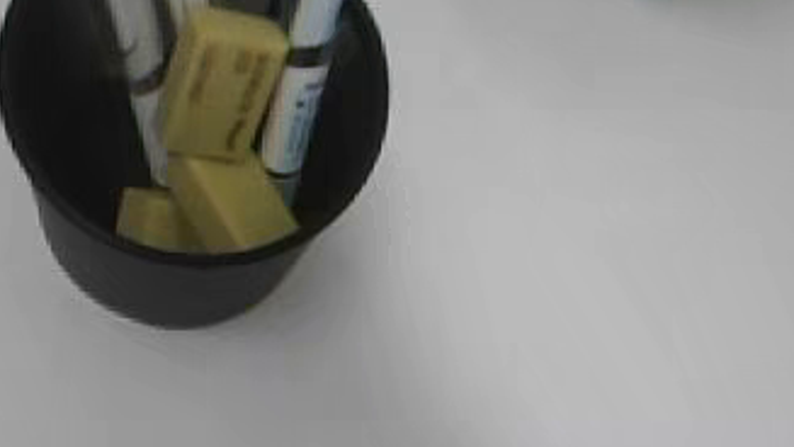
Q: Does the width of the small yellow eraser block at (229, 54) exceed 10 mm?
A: Yes
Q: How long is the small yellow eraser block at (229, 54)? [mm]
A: Around 33 mm
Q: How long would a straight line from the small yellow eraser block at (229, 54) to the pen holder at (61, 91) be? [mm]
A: Around 40 mm
